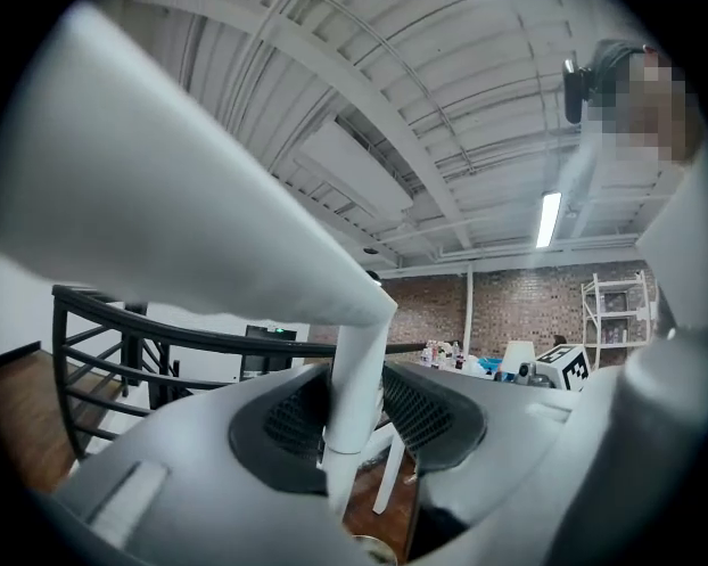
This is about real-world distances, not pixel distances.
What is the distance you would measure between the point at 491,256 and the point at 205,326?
23.675 ft

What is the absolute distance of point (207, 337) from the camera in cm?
54.7

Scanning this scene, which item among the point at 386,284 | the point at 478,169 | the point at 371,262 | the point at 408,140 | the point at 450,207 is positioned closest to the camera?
the point at 408,140

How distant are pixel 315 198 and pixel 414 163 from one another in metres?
1.815

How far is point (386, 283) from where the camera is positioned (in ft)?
15.536

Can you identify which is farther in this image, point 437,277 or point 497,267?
point 437,277

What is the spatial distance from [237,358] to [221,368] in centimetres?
58.5

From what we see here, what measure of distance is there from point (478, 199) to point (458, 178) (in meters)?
0.564

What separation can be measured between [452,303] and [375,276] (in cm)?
177.0

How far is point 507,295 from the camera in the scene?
261.1cm

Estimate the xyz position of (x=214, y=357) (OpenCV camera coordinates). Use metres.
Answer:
(-4.042, 2.174, 3.944)

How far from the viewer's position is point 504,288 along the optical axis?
2664 millimetres

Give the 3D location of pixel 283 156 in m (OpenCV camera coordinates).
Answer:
(-0.931, -1.690, 1.882)

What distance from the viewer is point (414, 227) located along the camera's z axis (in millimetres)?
2770

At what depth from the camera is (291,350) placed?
802 mm

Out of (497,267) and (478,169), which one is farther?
(497,267)

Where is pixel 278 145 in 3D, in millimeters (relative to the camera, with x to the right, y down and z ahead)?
(-950, -1740, 1703)

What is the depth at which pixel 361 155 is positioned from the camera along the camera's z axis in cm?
146.9

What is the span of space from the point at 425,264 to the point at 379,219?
1.795m

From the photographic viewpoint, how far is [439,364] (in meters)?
1.364

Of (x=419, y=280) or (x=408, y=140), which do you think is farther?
(x=419, y=280)

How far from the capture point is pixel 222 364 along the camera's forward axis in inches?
161.25

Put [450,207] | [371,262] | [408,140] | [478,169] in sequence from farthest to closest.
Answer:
[371,262] > [450,207] > [478,169] > [408,140]
